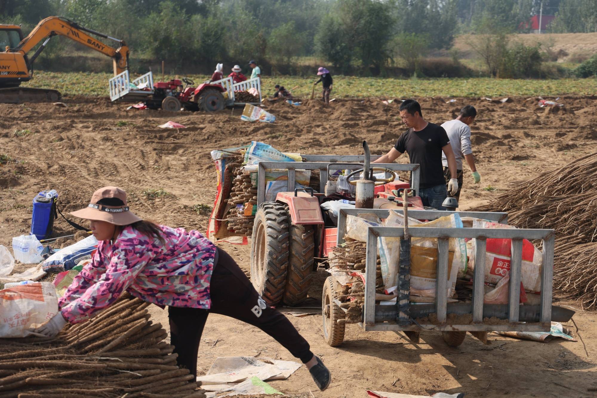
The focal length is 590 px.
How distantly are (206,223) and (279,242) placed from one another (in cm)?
366

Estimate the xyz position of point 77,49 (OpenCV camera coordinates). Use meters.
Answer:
(-17.16, -11.57, 45.44)

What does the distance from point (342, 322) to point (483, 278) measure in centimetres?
102

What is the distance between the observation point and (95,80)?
29.1m

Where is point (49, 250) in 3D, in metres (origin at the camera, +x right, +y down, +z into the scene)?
(-3.01, 0.63, 7.09)

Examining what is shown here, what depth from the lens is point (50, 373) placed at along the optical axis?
2699 millimetres

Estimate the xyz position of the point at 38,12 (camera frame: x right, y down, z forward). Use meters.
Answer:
(-21.81, -15.62, 49.06)

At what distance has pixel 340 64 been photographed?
50406mm

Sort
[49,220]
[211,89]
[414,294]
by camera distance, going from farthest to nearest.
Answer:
[211,89] → [49,220] → [414,294]

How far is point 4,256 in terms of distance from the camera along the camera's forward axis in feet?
21.3

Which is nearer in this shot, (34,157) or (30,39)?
(34,157)

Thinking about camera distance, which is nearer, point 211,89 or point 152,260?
point 152,260

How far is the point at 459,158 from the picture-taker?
24.6ft

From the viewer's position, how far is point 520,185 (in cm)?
822

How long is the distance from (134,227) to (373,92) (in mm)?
26180

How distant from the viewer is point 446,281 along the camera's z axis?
12.5 feet

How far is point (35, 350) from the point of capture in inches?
111

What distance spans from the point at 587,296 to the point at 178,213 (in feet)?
19.0

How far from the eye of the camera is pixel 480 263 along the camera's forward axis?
3805 millimetres

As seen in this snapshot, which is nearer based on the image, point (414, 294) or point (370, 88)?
point (414, 294)

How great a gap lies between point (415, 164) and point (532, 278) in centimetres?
247

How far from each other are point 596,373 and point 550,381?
1.33 ft

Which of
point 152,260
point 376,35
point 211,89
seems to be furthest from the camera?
point 376,35
